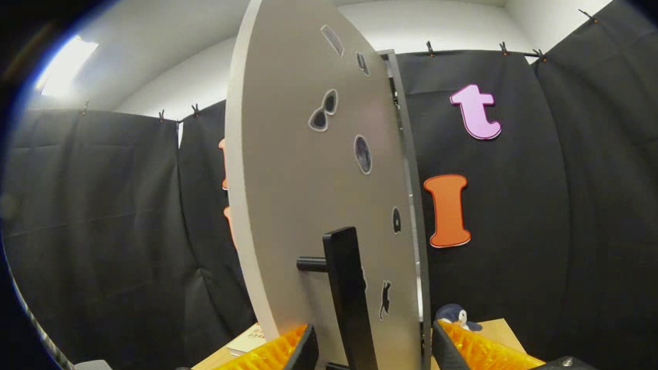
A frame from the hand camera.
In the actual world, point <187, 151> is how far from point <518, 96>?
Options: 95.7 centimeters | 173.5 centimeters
173.5 centimeters
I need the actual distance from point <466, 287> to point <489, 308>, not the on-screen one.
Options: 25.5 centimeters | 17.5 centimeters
17.5 centimeters
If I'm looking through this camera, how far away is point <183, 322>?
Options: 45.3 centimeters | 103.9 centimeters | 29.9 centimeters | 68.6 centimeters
103.9 centimeters
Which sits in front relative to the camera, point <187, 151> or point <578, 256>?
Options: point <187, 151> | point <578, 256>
point <578, 256>
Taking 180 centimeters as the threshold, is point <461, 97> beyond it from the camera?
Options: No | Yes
No
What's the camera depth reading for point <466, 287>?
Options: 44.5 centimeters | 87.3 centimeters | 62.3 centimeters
87.3 centimeters
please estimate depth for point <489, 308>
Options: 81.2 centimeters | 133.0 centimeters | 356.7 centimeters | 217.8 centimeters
81.2 centimeters
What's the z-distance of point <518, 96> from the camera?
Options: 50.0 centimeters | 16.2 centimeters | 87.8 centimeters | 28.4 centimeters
87.8 centimeters
